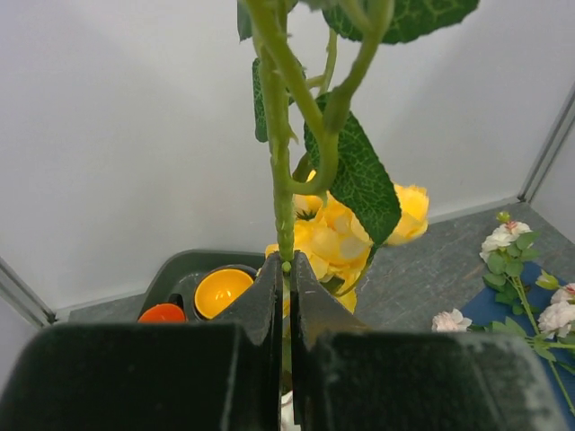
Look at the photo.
[INFO] pixel (241,226) distance from viewpoint (millimetres): 745
[INFO] pixel (167,83) distance from viewpoint (millimetres): 522
[INFO] pixel (436,283) distance from viewpoint (millimetres): 733
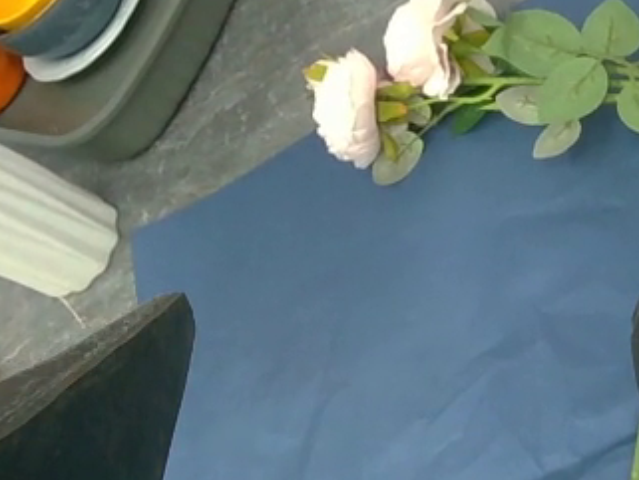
[INFO] pixel (299,134) distance from viewpoint (millimetres): 541
[INFO] pixel (518,240) distance from viewpoint (millimetres): 417
[INFO] pixel (347,128) distance from viewpoint (millimetres): 449
